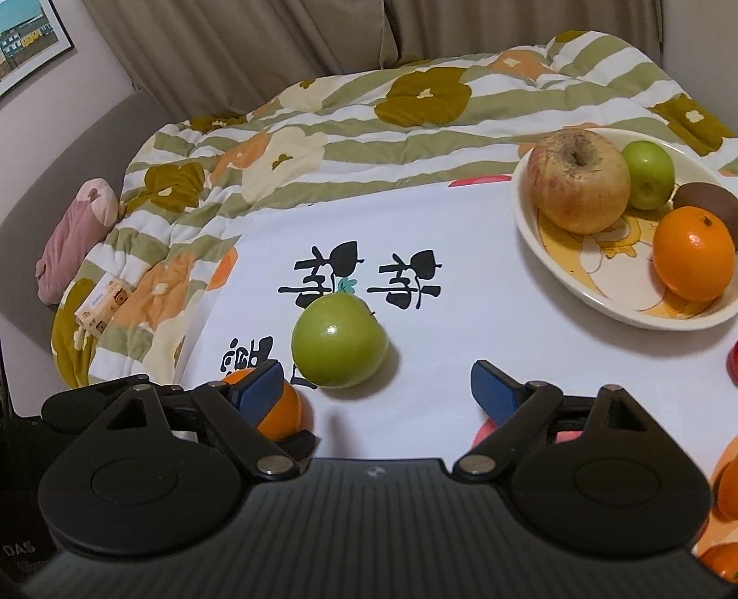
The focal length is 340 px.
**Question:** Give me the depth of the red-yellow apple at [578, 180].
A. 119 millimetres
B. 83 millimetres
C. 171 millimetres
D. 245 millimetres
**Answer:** C

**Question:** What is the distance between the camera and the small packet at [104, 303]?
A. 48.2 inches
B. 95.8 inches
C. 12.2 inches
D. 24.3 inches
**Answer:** D

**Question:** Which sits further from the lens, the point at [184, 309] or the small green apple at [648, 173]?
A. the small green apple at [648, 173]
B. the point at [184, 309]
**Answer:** B

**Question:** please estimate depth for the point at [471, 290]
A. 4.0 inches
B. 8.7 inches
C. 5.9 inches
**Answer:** B

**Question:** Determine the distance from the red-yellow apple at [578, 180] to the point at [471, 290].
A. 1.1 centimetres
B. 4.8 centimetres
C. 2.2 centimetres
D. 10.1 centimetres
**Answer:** D

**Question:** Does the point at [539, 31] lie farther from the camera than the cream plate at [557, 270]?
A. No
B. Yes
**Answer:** B

